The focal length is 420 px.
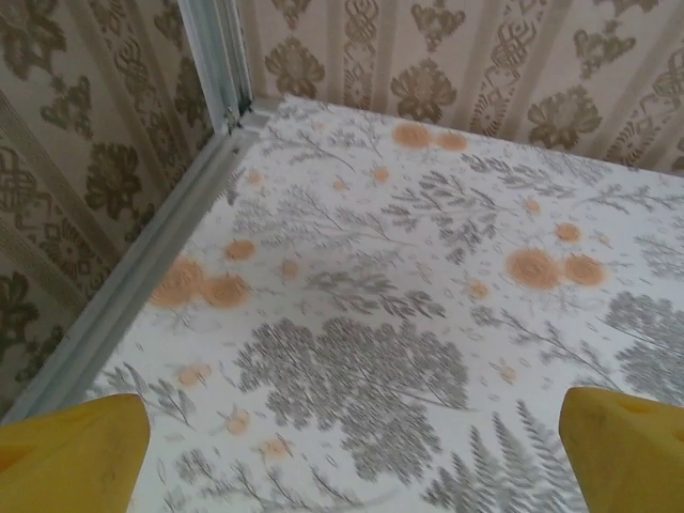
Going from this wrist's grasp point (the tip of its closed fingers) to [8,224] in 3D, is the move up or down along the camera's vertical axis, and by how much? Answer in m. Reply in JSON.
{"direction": "up", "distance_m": 0.056}

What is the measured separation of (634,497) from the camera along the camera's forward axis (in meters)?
0.07

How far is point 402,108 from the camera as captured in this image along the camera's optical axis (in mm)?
454

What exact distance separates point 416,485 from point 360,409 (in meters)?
0.05

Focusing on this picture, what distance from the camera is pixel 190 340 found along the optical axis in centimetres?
29.4

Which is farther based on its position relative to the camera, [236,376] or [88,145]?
[88,145]

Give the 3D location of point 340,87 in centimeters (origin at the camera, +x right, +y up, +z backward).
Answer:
(-0.6, 18.6, -45.5)

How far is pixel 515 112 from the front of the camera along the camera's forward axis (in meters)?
0.42

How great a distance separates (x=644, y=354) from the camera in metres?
0.29

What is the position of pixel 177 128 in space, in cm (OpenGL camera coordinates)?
(-17.4, 13.3, -43.0)

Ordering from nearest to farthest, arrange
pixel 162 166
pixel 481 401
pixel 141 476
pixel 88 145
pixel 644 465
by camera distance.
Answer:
pixel 644 465 → pixel 141 476 → pixel 481 401 → pixel 88 145 → pixel 162 166

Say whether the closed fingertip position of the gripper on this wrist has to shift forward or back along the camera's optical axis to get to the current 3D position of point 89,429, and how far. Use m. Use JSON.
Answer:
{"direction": "back", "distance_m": 0.019}

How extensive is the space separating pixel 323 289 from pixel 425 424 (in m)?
0.12

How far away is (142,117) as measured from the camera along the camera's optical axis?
37.5cm

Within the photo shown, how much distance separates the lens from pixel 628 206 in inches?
14.75

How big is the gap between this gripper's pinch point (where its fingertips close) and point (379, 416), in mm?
186

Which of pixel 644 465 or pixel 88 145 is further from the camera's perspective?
pixel 88 145

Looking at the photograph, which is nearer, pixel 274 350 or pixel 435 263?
pixel 274 350

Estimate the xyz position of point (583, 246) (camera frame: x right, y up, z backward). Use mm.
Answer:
(200, 9, -348)

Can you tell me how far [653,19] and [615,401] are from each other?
14.92 inches

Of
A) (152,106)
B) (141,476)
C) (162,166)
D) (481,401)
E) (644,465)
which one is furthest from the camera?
(162,166)

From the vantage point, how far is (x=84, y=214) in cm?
33.6

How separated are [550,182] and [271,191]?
262mm

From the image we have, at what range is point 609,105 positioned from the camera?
0.39 metres

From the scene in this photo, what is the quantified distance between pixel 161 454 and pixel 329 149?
295 mm

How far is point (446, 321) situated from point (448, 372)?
0.04 meters

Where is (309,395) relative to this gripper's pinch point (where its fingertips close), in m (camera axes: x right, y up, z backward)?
(-0.026, -0.057, -0.179)
